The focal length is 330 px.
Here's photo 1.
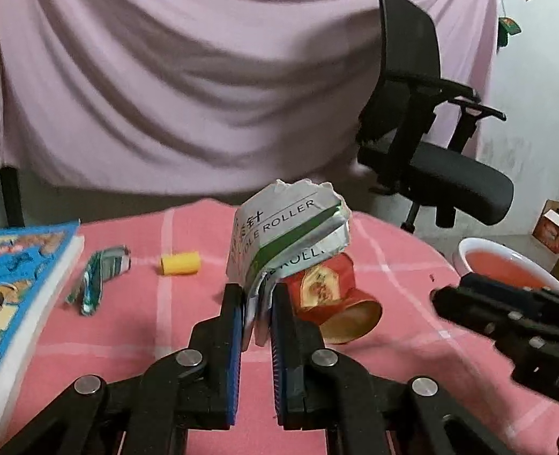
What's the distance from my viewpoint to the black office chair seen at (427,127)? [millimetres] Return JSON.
{"answer_mm": 652}
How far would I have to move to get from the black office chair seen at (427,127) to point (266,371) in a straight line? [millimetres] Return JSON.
{"answer_mm": 653}
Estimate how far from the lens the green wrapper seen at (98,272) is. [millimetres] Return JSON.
{"answer_mm": 196}
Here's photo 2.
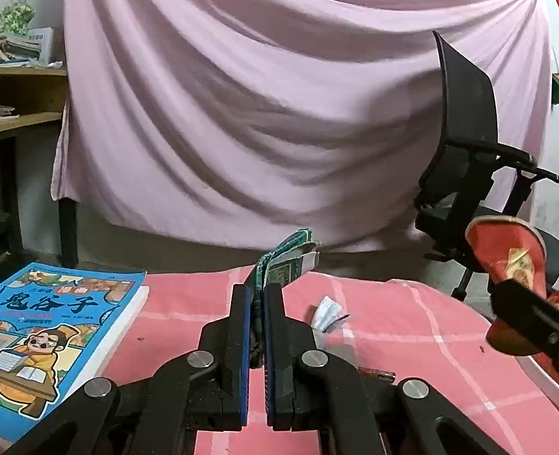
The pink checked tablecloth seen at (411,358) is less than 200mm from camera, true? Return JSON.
{"answer": false}
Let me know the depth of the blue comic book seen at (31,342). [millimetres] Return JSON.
{"answer_mm": 163}
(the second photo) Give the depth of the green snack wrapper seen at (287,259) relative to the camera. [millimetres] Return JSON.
{"answer_mm": 140}
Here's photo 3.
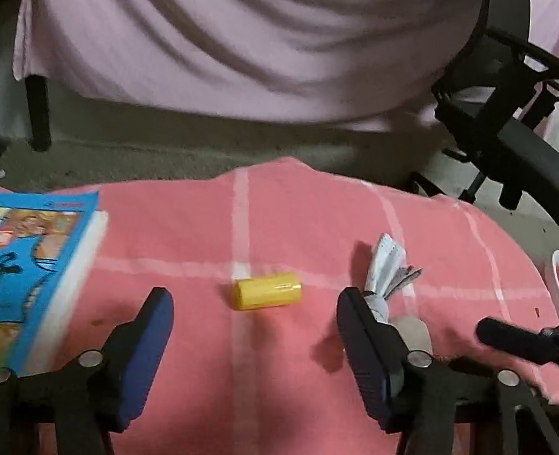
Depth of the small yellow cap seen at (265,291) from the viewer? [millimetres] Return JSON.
{"answer_mm": 149}
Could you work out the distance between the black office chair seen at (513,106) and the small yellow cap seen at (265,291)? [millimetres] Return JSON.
{"answer_mm": 626}
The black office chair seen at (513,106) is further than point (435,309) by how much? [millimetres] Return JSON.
{"answer_mm": 295}
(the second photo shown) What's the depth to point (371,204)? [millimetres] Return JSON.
{"answer_mm": 1068}
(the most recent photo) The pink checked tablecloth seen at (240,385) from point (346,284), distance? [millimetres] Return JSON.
{"answer_mm": 84}
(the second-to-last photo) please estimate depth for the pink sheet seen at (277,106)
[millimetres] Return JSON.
{"answer_mm": 897}
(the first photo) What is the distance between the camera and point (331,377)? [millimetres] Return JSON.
{"answer_mm": 70}
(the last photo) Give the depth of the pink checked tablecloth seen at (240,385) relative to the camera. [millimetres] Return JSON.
{"answer_mm": 124}
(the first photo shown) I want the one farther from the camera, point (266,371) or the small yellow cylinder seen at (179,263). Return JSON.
{"answer": "small yellow cylinder seen at (179,263)"}
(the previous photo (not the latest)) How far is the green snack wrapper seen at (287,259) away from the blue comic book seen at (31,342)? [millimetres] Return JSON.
{"answer_mm": 180}
